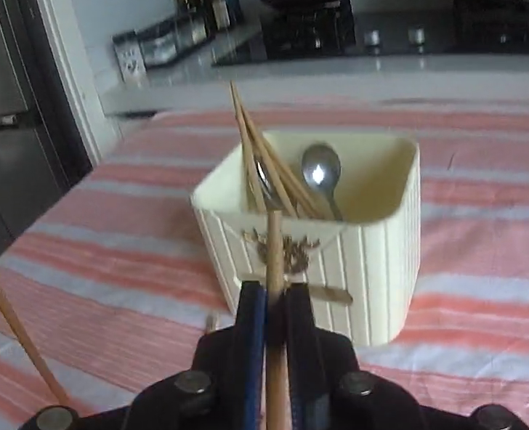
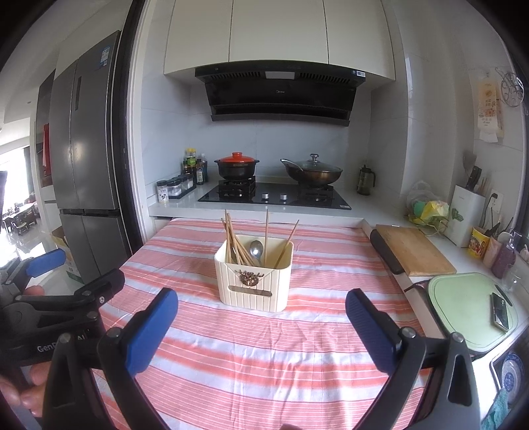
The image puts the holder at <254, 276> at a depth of 39 centimetres.
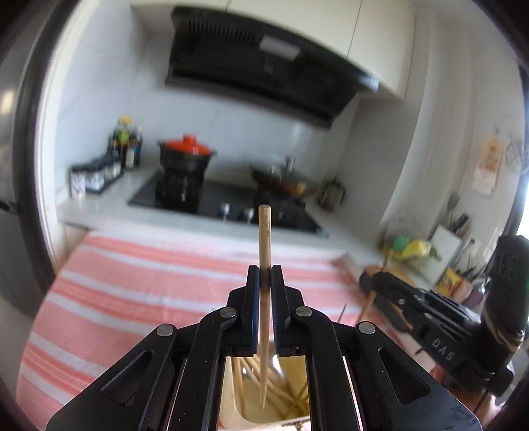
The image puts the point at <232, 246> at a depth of 58 centimetres.
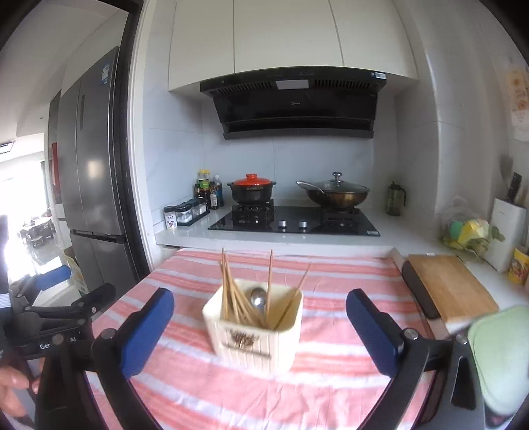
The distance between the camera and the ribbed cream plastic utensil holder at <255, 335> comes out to 28 centimetres.
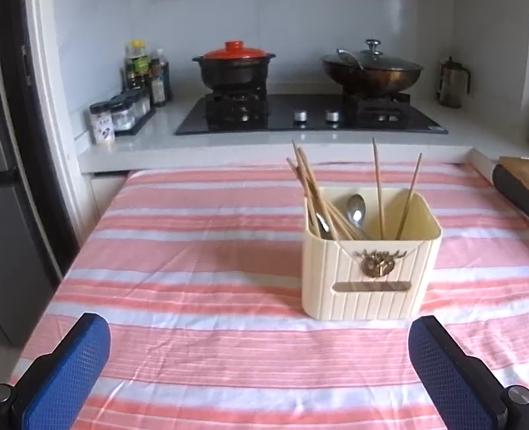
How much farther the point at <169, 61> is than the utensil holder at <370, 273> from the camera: 84 centimetres.
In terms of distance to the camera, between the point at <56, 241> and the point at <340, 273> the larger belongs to the point at <56, 241>.
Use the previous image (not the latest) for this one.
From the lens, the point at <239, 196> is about 100 centimetres away.
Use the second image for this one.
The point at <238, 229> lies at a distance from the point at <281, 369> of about 58 centimetres.
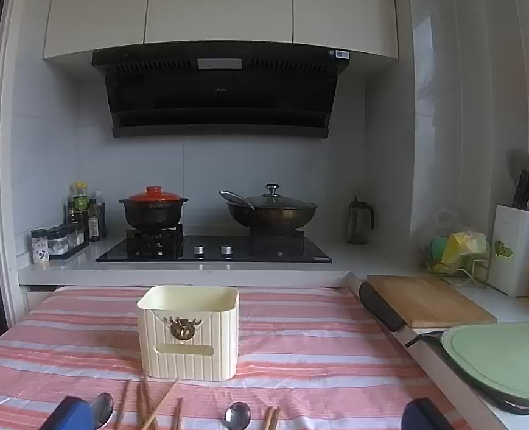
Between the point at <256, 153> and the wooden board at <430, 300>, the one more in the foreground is the wooden board at <430, 300>.
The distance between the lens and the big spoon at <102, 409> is 43 centimetres.
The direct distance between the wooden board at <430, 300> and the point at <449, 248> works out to 28 centimetres.
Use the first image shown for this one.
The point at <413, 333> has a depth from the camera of 34 centimetres.
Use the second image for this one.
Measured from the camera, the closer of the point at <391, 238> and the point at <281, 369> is the point at <281, 369>.
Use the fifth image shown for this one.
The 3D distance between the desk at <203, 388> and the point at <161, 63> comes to 113 centimetres.
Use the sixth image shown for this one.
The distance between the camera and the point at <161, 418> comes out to 44 centimetres.
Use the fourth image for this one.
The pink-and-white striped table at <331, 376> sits 28 centimetres from the camera.
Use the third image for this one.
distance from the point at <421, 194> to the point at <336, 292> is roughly 66 centimetres
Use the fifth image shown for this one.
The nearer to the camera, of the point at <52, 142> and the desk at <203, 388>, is the desk at <203, 388>.
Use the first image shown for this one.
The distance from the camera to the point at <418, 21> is 92 centimetres.
